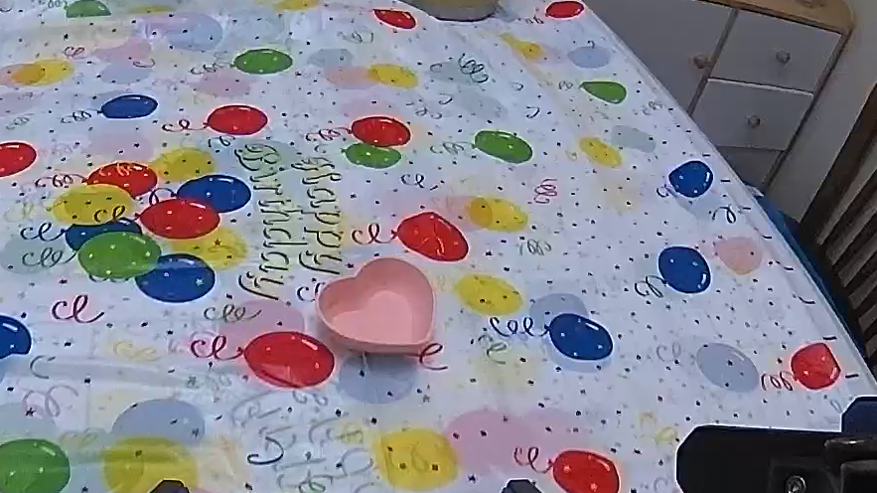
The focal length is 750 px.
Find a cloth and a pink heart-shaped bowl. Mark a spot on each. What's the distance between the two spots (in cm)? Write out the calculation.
Cloth: pixel (177, 74), depth ≈ 60.2 cm
Pink heart-shaped bowl: pixel (375, 302), depth ≈ 45.7 cm
Difference in the image plane ≈ 25.7 cm
Depth difference = 60.2 - 45.7 = 14.5 cm
Total distance = sqrt(difference in the image plane^2 + depth difference^2) = sqrt(25.7^2 + 14.5^2) = 29.5 cm
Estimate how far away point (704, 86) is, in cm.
105.0
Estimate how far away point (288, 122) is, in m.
0.57
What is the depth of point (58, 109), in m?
0.55
